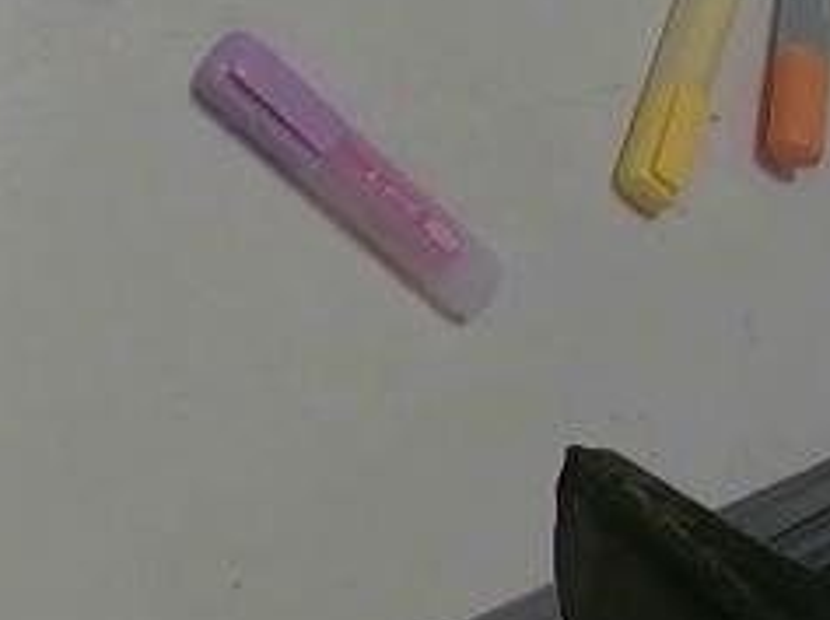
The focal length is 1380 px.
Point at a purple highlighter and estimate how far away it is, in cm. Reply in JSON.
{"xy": [239, 82], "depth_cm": 39.9}
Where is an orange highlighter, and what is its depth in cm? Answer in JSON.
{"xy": [793, 131], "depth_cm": 51.7}
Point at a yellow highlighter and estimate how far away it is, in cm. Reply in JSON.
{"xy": [677, 99], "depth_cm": 49.1}
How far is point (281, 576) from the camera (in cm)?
39.8
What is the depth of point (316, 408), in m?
0.411
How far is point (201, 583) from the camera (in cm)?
38.5
